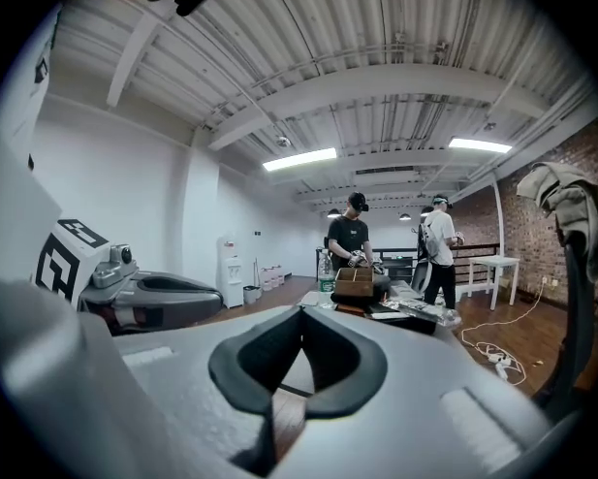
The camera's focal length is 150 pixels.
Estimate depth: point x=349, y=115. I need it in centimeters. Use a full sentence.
The distance between the lens and point x=349, y=115 is 172.7 centimeters.

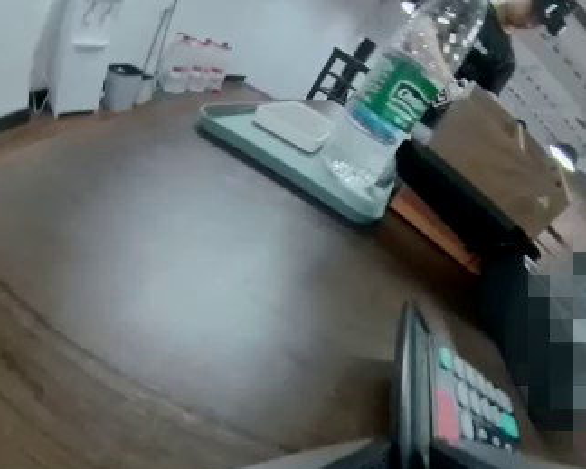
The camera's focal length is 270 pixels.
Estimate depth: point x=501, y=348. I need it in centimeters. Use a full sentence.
The distance between the lens and point x=501, y=348 is 22.0 centimeters.

